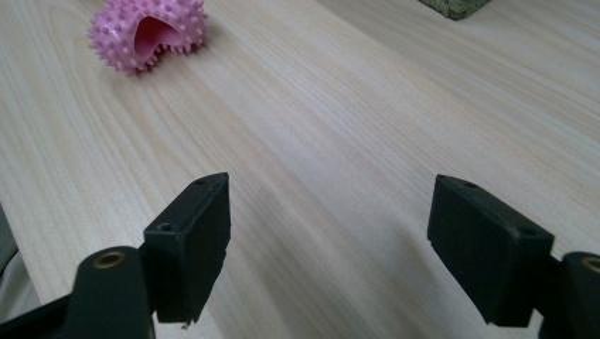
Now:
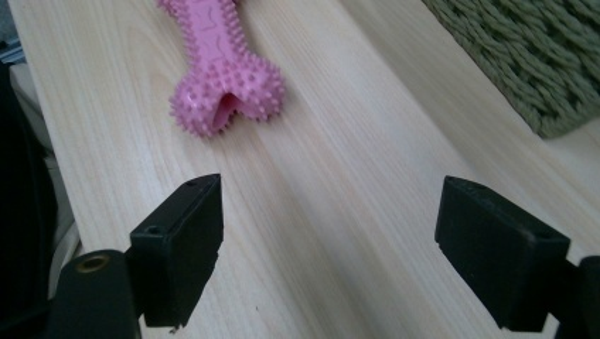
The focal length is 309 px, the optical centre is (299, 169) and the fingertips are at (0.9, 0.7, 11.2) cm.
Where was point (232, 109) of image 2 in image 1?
[157, 44]
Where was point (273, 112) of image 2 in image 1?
[198, 37]
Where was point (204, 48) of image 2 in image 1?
out of view
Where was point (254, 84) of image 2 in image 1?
[169, 2]
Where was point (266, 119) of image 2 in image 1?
[192, 49]
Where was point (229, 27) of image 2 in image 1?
out of view
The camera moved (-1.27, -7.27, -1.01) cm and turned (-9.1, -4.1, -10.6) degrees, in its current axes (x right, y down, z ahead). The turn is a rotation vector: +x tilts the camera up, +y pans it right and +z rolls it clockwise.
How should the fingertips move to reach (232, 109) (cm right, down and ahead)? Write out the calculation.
In image 1: (157, 44)
Lens distortion: small
With the camera's turn undone = (157, 44) rotated by (9.1, 4.1, 10.6) degrees = (203, -37)
Disparity in y = -37 − 109 = -146 px
Pixels from centre = -37 − 169 = -206 px
Depth = (focal length × move down − pixels from centre × move ahead) ÷ disparity = (309 × (-7.27) − (-206) × (-1.01)) ÷ (-146) = (-2246.43 − 208.06) ÷ (-146) = -2454.49 ÷ (-146) = 16.8 cm
Right of the camera = (x − centre x) × depth ÷ focal length = (232 − 299) × 16.8 ÷ 309 = -3.6 cm
Down from the camera = (y − centre y) × depth ÷ focal length = (109 − 169) × 16.8 ÷ 309 = -3.3 cm
Offset = (right, down, depth) − fingertips = (-3.6, -3.3, 16.8) − (0.9, 0.7, 11.2) = (-4.5, -4.0, 5.6) cm
If I closed now, would that point be between the fingertips? no
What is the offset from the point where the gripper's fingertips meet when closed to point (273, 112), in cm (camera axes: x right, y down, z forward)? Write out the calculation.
In image 1: (198, 37)
Lens distortion: small
With the camera's turn undone = (198, 37) rotated by (9.1, 4.1, 10.6) degrees = (246, -39)
Disparity in y = -39 − 112 = -151 px
Pixels from centre = -39 − 169 = -208 px
Depth = (focal length × move down − pixels from centre × move ahead) ÷ disparity = (309 × (-7.27) − (-208) × (-1.01)) ÷ (-151) = (-2246.43 − 210.08) ÷ (-151) = -2456.51 ÷ (-151) = 16.3 cm
Right of the camera = (x − centre x) × depth ÷ focal length = (273 − 299) × 16.3 ÷ 309 = -1.4 cm
Down from the camera = (y − centre y) × depth ÷ focal length = (112 − 169) × 16.3 ÷ 309 = -3.0 cm
Offset = (right, down, depth) − fingertips = (-1.4, -3.0, 16.3) − (0.9, 0.7, 11.2) = (-2.3, -3.7, 5.1) cm
If I closed now, would that point be between the fingertips? no
